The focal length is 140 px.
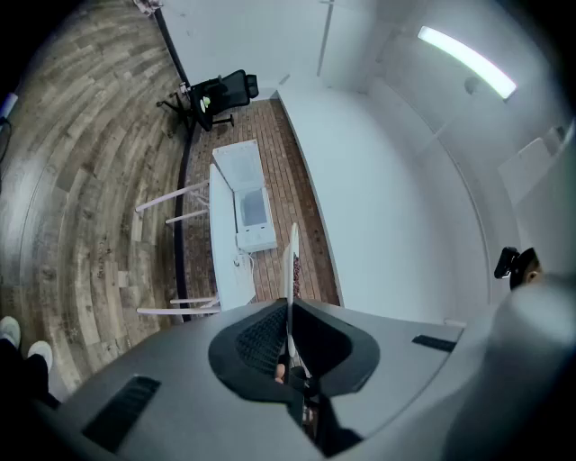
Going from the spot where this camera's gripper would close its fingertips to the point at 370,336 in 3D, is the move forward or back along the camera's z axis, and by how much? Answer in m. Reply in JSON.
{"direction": "back", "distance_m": 0.061}

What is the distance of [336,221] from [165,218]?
1548 millimetres

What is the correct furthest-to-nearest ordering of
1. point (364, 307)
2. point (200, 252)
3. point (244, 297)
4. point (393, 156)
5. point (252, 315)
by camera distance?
point (393, 156) > point (200, 252) > point (364, 307) > point (244, 297) > point (252, 315)

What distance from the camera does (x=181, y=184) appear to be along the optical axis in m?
1.266

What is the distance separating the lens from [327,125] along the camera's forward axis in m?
1.360

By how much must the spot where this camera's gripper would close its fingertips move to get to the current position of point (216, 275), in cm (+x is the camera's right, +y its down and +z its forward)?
(-29.8, 12.6, 38.7)

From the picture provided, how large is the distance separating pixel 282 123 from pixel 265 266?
1.775m

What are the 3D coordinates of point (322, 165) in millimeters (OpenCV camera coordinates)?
(330, -638, 1203)

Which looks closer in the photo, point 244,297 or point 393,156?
point 244,297

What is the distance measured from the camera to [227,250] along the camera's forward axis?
64.9cm

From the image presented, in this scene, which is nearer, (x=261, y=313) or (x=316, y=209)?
(x=261, y=313)

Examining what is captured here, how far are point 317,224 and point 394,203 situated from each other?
2.737ft

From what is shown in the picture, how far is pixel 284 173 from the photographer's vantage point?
132.8 cm

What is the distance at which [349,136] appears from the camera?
1329mm

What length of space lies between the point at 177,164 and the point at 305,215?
1600 millimetres

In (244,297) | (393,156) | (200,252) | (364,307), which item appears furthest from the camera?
(393,156)

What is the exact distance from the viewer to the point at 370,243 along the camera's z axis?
103.3 centimetres

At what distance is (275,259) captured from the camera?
112.4cm

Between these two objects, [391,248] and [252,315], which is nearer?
[252,315]

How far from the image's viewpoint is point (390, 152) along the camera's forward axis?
4.259ft

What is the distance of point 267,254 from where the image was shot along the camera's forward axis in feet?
3.713

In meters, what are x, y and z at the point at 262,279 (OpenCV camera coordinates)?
(-0.214, 0.399, 1.080)

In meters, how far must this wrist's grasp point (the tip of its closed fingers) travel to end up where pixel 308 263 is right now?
1.049

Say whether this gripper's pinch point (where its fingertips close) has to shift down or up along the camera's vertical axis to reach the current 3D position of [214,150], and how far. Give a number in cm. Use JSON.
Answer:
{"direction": "up", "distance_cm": 48.5}

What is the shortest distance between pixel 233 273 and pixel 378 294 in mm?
1095

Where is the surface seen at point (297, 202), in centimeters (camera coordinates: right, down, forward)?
(8.7, -27.9, 125.7)

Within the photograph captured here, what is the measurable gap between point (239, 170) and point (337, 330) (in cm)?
88.9
